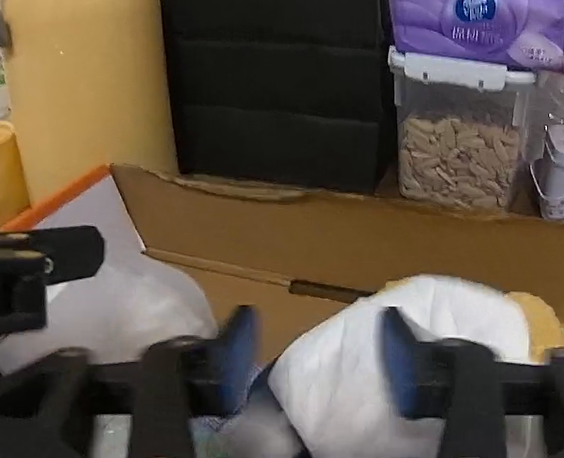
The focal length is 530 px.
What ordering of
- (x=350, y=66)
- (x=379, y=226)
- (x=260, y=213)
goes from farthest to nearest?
(x=350, y=66) > (x=260, y=213) > (x=379, y=226)

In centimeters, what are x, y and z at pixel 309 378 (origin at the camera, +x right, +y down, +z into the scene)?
(0.9, 5.4, 18.3)

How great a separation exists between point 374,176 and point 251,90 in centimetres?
13.2

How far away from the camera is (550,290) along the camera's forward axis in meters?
0.269

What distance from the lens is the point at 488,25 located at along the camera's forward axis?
0.326 meters

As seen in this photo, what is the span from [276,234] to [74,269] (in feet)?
0.565

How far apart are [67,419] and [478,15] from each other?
1.162 feet

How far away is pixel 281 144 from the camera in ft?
1.527

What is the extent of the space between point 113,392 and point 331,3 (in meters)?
0.375

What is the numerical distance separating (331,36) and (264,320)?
0.234 meters

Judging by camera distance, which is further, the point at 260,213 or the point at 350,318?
the point at 260,213

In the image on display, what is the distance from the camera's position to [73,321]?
20.9cm

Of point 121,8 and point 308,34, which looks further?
point 308,34

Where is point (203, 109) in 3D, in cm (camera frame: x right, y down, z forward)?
(-7.5, -11.2, 48.4)

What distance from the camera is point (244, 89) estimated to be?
0.459 meters

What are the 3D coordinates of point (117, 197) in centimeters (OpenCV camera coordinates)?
(-11.3, -2.0, 35.0)

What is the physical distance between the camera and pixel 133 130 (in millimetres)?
395

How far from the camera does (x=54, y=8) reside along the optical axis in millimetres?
329

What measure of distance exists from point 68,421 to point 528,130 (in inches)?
15.54

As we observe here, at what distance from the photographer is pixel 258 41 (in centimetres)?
43.4

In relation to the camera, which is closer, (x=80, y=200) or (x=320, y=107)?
(x=80, y=200)

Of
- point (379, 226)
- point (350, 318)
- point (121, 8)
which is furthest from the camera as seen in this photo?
point (121, 8)

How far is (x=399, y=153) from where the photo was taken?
0.423m
